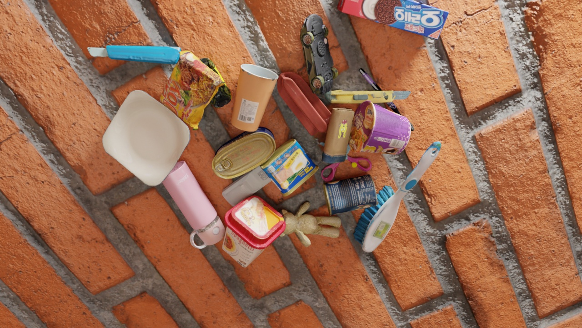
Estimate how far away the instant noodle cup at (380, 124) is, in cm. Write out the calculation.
Edge pixels: (350, 129), (412, 129)
True size across the view: about 13.0 cm
Apparent size = 412 - 350 = 62 px
Focal length: about 420 px
Distance = focal length * true size / apparent size = 420 * 13.0 / 62 = 88.1 cm
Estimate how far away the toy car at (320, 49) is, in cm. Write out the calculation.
Edge pixels: (310, 14), (326, 92)
True size across the view: about 15.9 cm
Apparent size = sqrt((326 - 310)^2 + (92 - 14)^2) = 80 px
Distance = focal length * true size / apparent size = 420 * 15.9 / 80 = 83.5 cm
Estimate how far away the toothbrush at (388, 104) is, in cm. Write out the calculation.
Edge pixels: (359, 68), (413, 130)
True size across the view: about 17.8 cm
Apparent size = sqrt((413 - 359)^2 + (130 - 68)^2) = 82 px
Distance = focal length * true size / apparent size = 420 * 17.8 / 82 = 91.2 cm
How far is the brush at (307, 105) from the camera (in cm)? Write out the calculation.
Edge pixels: (280, 73), (326, 131)
True size across the view: about 15.3 cm
Apparent size = sqrt((326 - 280)^2 + (131 - 73)^2) = 74 px
Distance = focal length * true size / apparent size = 420 * 15.3 / 74 = 86.8 cm
